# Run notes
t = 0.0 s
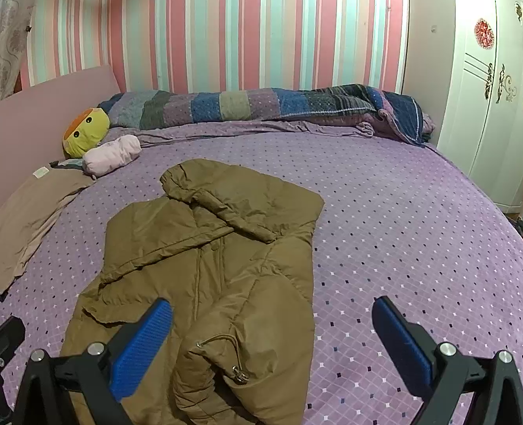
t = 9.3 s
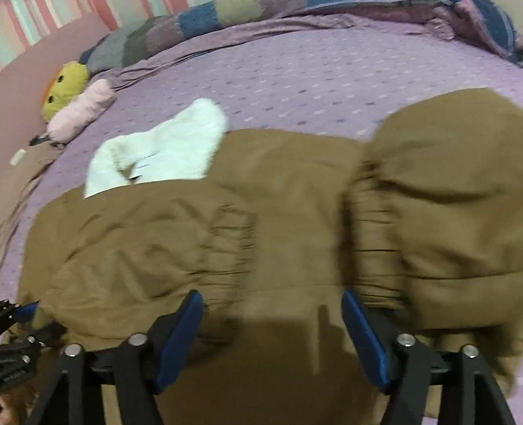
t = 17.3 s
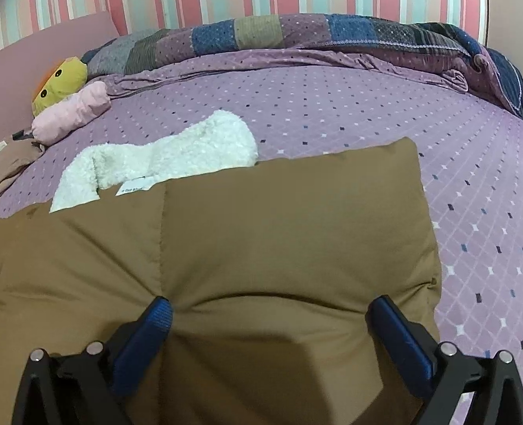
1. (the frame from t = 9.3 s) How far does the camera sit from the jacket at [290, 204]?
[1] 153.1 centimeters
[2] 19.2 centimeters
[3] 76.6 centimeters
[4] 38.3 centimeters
[2]
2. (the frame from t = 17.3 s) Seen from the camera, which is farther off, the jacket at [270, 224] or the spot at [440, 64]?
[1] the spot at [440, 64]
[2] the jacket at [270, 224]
[1]
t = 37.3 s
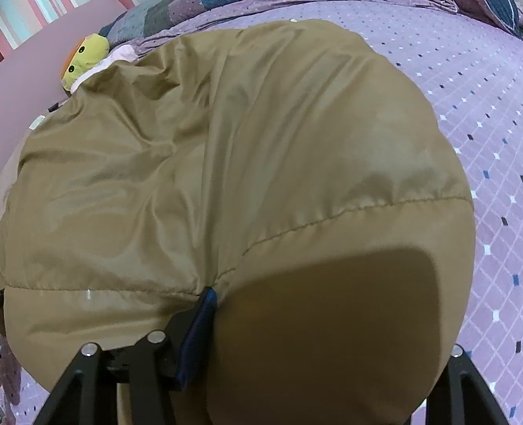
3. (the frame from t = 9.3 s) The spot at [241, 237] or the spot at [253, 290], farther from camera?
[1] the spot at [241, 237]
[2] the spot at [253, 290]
[1]
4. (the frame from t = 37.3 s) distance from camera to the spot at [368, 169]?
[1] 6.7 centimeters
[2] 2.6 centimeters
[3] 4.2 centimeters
[1]
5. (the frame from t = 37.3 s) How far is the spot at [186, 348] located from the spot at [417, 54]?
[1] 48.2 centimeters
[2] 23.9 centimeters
[1]
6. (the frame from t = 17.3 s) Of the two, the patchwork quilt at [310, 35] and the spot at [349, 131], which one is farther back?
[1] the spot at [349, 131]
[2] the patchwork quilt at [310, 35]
[2]
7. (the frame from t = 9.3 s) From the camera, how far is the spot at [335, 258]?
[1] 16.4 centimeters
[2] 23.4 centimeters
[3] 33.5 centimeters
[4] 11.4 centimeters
[1]
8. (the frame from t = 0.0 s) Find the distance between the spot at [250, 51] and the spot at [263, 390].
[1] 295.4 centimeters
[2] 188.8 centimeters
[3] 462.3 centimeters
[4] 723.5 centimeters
[2]
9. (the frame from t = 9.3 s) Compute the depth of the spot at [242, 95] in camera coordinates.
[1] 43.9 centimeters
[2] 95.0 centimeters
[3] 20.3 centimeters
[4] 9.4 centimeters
[1]
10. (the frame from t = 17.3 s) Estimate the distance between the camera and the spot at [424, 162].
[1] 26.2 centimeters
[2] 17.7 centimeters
[1]
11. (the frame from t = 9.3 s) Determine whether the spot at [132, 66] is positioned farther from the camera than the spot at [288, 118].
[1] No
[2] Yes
[2]
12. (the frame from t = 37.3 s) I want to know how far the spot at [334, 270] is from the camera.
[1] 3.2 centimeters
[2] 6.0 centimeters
[2]
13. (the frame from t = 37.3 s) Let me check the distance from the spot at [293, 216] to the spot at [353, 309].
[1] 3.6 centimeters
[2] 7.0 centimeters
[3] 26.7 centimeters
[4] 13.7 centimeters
[1]
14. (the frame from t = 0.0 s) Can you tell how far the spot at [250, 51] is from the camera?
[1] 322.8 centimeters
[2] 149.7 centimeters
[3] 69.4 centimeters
[2]
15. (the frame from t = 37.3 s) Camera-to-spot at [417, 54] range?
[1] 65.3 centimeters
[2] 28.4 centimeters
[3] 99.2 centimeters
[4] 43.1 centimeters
[2]
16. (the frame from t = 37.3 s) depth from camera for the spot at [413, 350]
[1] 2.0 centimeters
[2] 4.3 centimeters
[2]
